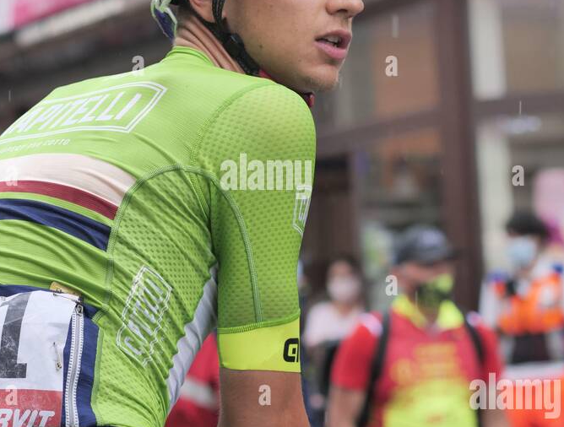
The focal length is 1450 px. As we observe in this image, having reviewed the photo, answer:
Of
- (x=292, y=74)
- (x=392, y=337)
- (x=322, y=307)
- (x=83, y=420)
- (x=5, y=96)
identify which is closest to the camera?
(x=83, y=420)

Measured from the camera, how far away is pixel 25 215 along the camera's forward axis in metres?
2.09

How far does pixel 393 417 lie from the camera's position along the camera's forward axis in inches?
281

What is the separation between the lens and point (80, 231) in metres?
2.08

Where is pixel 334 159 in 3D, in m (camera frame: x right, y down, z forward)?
(0.46, -0.47, 12.58)

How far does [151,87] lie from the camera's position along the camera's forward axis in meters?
2.23

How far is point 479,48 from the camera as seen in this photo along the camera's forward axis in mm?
11223

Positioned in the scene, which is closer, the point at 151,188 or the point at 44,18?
the point at 151,188

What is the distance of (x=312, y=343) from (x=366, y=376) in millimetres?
3291

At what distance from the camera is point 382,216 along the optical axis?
1189 centimetres

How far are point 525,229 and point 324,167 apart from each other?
3119mm

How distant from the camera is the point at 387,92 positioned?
12.0 metres

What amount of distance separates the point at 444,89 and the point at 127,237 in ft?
30.6

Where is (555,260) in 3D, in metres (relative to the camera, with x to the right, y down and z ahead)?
(1.90, 0.33, 10.08)

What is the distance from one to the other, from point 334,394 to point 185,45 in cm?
491

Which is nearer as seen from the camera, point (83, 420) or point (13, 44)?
point (83, 420)

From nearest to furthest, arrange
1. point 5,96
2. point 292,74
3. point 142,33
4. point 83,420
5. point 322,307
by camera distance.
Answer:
1. point 83,420
2. point 292,74
3. point 322,307
4. point 142,33
5. point 5,96

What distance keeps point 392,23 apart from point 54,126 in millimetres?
9963

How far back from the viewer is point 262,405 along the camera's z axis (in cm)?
220

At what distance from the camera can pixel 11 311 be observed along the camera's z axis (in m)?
1.98

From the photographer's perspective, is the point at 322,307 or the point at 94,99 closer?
the point at 94,99

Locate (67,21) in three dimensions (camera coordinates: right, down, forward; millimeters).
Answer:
(-2286, -2051, 15441)

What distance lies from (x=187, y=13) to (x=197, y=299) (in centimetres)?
56
